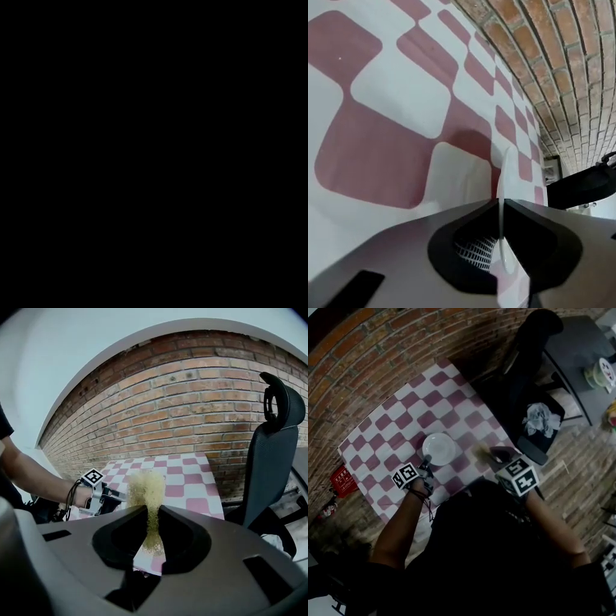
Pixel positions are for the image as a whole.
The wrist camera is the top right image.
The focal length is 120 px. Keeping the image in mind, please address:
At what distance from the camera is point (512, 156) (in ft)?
0.752

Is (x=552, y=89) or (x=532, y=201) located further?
(x=552, y=89)

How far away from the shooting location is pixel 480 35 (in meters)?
0.238

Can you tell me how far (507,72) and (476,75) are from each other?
204mm

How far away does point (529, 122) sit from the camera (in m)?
0.360

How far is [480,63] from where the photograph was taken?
8.49 inches

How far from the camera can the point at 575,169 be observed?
1.122 meters

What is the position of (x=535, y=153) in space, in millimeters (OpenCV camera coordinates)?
(222, 2, 338)

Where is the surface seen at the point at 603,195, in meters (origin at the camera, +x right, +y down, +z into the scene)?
(0.421, 0.153, 0.221)

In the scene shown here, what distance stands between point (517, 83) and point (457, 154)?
368 mm

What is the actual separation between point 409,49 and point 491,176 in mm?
196

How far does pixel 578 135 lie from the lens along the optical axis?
526mm

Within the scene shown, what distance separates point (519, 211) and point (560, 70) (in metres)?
0.440

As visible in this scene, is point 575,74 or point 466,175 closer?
point 466,175

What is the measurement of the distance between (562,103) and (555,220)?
530 mm

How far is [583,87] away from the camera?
0.269m

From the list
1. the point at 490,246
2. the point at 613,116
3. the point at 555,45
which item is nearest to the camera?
the point at 490,246

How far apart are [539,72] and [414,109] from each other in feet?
1.305

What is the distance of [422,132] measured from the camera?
0.397 feet

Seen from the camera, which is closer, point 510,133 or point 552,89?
point 510,133

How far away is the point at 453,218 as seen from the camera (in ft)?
0.273

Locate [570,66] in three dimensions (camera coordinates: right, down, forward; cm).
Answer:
(32.0, -27.4, 22.7)

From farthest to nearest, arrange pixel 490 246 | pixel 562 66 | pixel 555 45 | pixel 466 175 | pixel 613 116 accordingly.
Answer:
pixel 613 116 > pixel 562 66 > pixel 555 45 > pixel 466 175 > pixel 490 246
